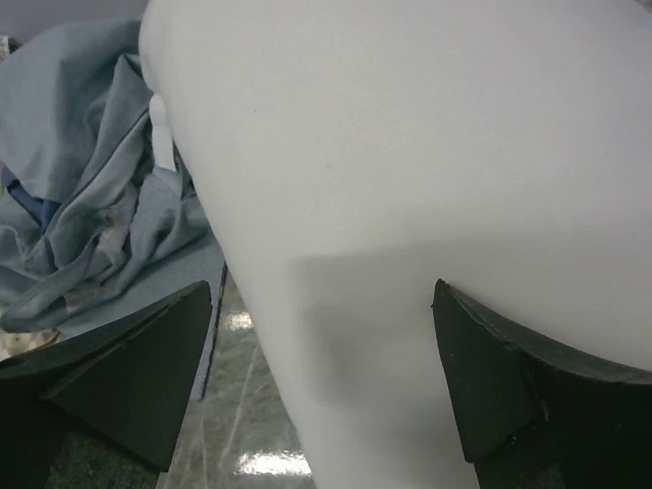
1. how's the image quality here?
Dim, a bit soft and grainy.
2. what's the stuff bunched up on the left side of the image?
It's a crumpled piece of blue-grey fabric.
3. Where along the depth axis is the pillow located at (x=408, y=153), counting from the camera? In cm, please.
17.2 cm or so.
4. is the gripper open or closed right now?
The gripper is open, with a wide gap between its two fingers.
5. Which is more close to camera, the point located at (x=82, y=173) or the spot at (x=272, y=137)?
The spot at (x=272, y=137) is closer.
